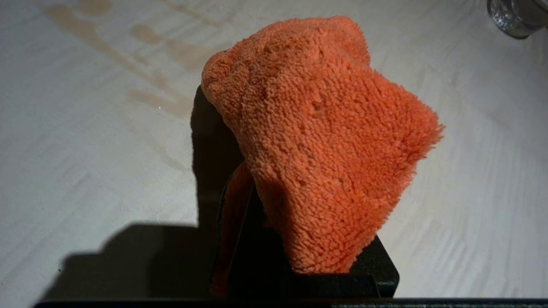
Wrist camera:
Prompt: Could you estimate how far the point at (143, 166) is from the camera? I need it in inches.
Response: about 5.5 inches

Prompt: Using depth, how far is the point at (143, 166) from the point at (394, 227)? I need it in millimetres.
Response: about 146 millimetres

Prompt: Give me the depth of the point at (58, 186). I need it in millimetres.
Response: about 129 millimetres

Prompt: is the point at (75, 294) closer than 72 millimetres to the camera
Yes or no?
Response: no

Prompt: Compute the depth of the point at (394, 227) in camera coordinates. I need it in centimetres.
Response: about 16.4 centimetres

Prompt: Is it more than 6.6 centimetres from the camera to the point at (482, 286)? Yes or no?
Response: yes

